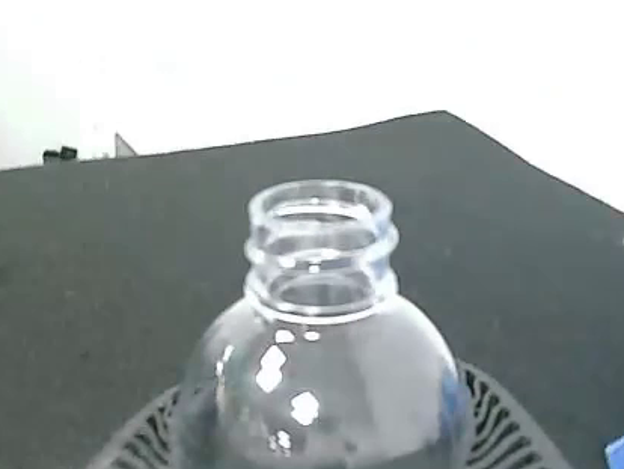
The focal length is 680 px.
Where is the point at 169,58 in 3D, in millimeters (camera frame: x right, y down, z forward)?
(-193, -240, 963)

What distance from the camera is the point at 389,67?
22.37 inches

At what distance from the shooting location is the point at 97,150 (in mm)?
1389

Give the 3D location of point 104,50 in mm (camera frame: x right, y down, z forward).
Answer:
(-347, -309, 1196)

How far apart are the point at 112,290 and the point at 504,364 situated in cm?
15.1

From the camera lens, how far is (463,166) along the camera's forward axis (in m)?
0.406

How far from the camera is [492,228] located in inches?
13.45

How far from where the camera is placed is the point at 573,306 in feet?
0.941

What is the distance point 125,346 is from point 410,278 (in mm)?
122

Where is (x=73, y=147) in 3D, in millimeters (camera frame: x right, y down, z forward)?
(-516, -189, 1540)

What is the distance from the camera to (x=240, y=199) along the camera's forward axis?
1.123ft

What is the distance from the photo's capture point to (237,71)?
802mm

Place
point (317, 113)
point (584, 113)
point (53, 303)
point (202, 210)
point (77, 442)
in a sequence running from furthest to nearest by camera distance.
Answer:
point (317, 113) > point (584, 113) > point (202, 210) > point (53, 303) > point (77, 442)

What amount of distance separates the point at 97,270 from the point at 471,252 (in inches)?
6.52

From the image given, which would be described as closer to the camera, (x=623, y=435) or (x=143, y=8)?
(x=623, y=435)

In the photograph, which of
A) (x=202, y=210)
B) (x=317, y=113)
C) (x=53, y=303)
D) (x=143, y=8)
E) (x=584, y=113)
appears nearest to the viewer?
(x=53, y=303)

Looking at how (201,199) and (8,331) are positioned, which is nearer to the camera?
(8,331)

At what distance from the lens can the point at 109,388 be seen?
22.1 cm

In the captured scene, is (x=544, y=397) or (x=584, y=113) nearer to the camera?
(x=544, y=397)

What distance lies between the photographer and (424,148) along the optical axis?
42.3 centimetres

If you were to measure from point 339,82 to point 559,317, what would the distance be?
1.314 feet

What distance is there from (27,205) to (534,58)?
1.033 ft

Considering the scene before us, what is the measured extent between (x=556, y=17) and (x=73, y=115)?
124.9cm
